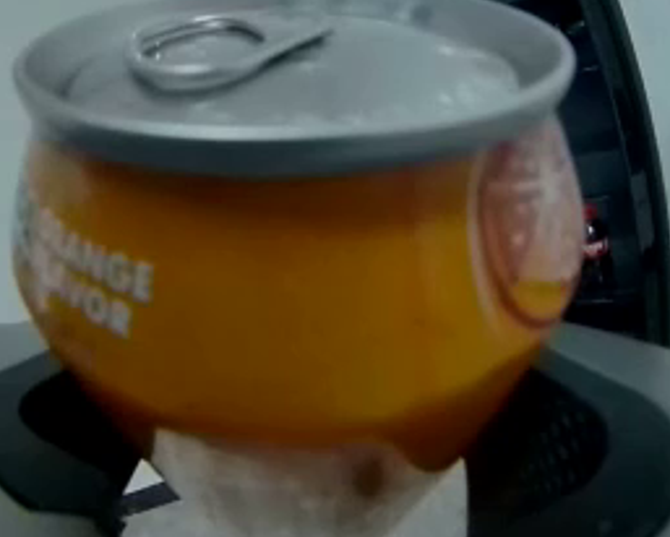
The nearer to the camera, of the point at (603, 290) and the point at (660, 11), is the point at (660, 11).
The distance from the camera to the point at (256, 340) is 6cm.
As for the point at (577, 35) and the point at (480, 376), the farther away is the point at (577, 35).
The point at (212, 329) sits 6cm from the camera.
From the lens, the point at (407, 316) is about 6cm away.
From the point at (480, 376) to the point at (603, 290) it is 84cm.
